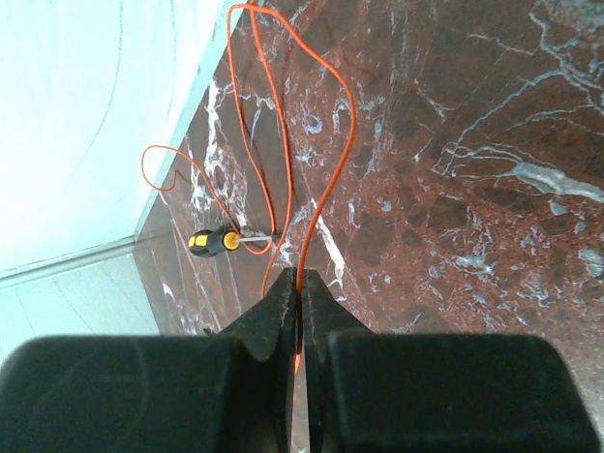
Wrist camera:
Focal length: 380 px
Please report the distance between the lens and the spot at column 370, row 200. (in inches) 7.2
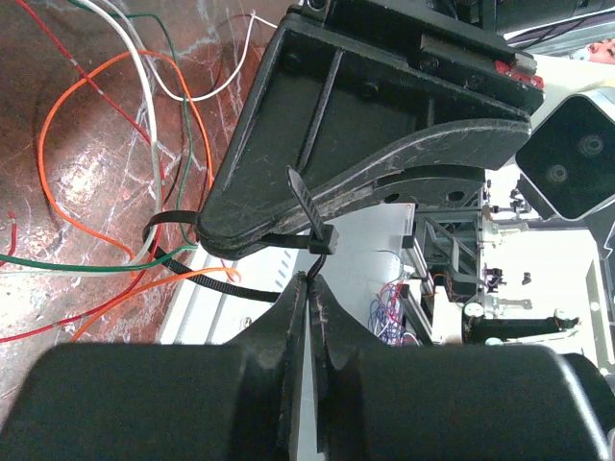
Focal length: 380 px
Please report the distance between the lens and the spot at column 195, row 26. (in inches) 11.0
